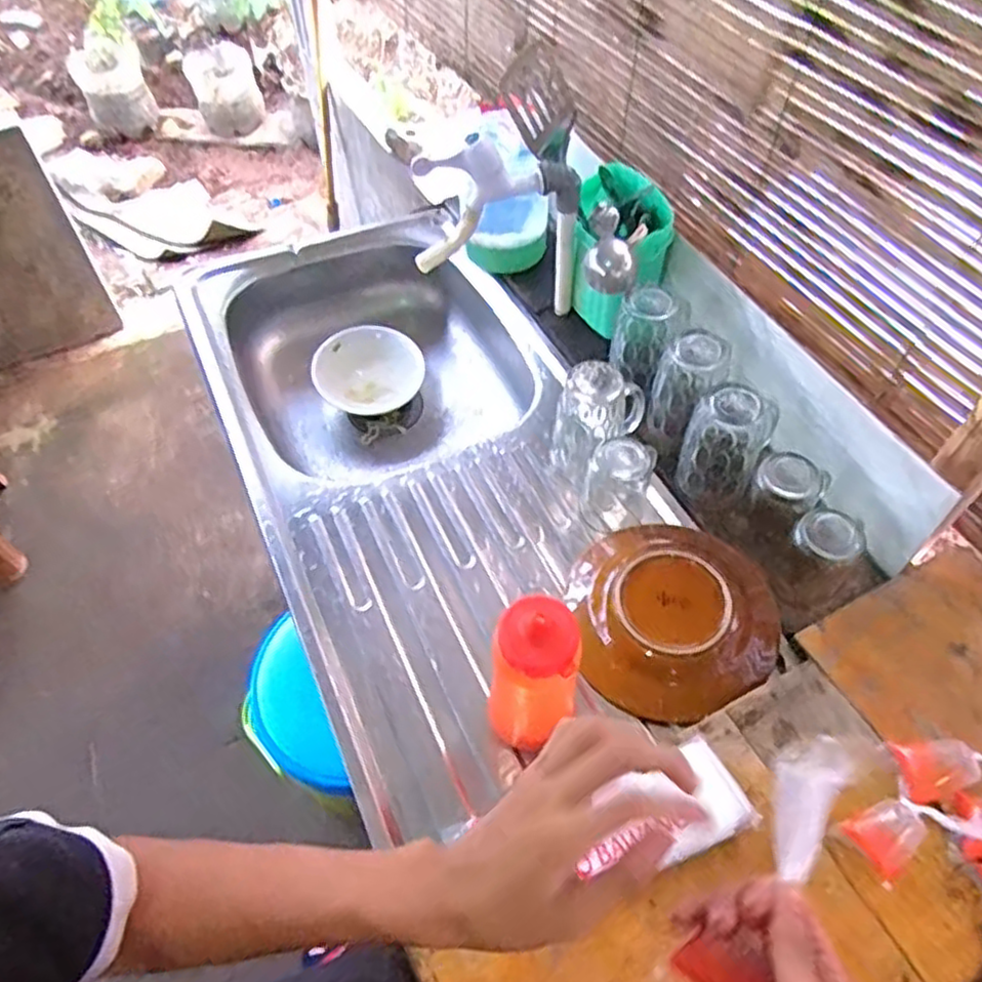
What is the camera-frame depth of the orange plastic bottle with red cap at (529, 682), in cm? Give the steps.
Edge pixels: (540, 594), (529, 752)
Real size across the view ≈ 12.9 cm
Size in pixels = √((540 − 529)² + (752 − 594)²) = 158 px
Focal length ≈ 730 px
Depth = focal length × real size ÷ size in pixels = 730 × 12.9 ÷ 158 = 59.6 cm
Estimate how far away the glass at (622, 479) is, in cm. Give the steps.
Edge pixels: (629, 436), (603, 534)
Real size across the view ≈ 11.0 cm
Size in pixels = √((629 − 603)² + (534 − 436)²) = 101 px
Depth = focal length × real size ÷ size in pixels = 730 × 11.0 ÷ 101 = 79.5 cm
